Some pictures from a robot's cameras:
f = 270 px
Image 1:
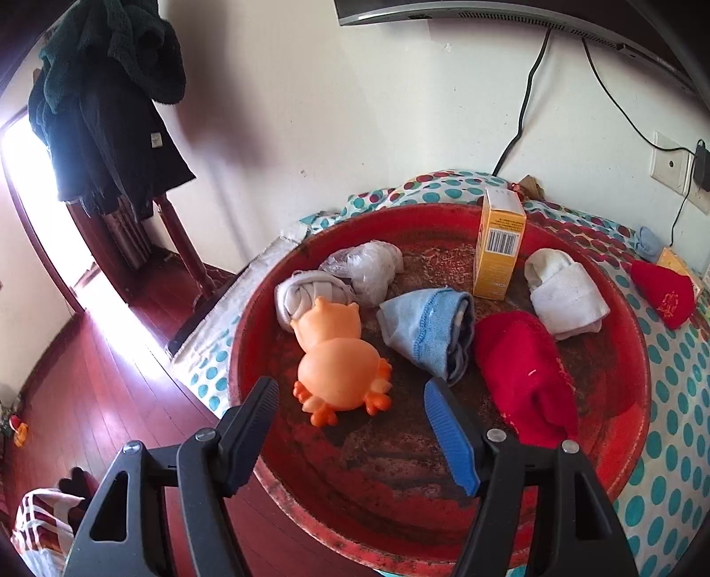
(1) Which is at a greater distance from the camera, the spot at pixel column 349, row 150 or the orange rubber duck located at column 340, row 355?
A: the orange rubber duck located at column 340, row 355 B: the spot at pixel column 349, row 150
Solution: B: the spot at pixel column 349, row 150
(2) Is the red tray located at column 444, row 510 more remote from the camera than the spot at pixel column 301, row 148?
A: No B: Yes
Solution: A: No
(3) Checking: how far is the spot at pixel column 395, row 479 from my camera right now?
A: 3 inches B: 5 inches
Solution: B: 5 inches
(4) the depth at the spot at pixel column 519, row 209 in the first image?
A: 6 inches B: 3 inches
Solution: A: 6 inches
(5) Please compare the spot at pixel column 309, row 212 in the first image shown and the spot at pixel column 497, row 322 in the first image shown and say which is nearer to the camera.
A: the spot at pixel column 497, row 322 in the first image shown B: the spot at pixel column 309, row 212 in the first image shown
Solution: A: the spot at pixel column 497, row 322 in the first image shown
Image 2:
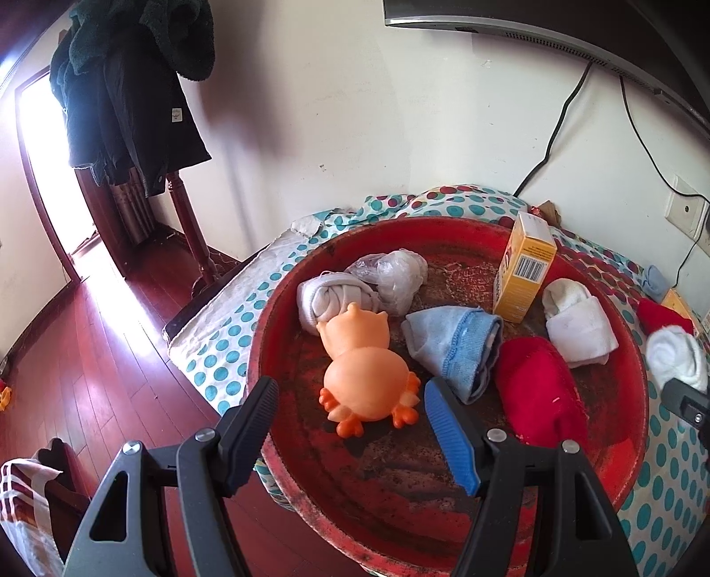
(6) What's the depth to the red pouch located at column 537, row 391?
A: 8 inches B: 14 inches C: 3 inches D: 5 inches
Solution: D: 5 inches
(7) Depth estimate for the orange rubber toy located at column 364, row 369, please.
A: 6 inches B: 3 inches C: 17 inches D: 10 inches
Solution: A: 6 inches
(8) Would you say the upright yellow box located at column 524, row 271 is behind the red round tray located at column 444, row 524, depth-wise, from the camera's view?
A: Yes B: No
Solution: A: Yes
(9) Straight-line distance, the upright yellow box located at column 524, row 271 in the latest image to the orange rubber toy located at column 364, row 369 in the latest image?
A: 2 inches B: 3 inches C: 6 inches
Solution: C: 6 inches
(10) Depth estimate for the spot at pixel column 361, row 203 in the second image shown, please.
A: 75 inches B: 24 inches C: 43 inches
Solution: B: 24 inches
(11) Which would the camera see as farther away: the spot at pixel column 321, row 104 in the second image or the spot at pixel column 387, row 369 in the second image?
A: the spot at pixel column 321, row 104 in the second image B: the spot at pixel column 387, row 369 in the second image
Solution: A: the spot at pixel column 321, row 104 in the second image
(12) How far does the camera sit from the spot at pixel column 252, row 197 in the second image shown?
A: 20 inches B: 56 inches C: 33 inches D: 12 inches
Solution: C: 33 inches
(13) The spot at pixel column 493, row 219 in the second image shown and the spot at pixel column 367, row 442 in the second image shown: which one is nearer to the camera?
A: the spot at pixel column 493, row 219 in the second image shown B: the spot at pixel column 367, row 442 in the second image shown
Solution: B: the spot at pixel column 367, row 442 in the second image shown
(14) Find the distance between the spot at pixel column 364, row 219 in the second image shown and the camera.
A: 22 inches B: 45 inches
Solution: A: 22 inches
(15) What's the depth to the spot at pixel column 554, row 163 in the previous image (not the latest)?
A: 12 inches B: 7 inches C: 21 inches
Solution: A: 12 inches
